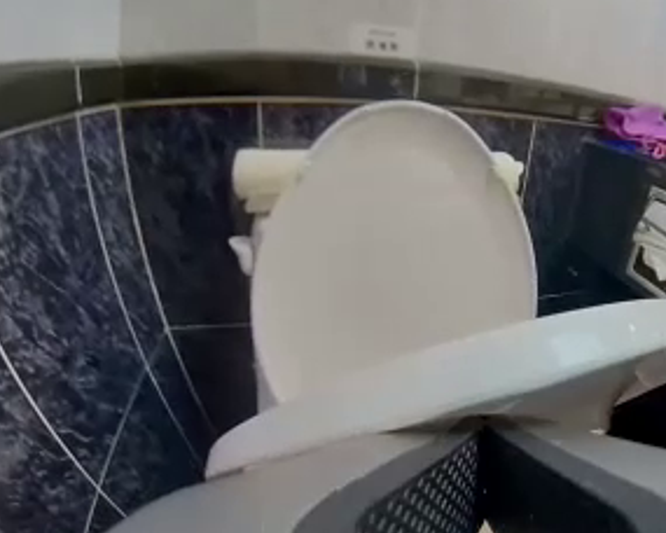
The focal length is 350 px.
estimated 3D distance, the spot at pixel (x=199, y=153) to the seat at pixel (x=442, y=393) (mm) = 583
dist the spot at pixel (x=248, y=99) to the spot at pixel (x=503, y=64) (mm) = 408
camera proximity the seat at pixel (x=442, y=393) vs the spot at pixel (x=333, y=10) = seat at pixel (x=442, y=393)
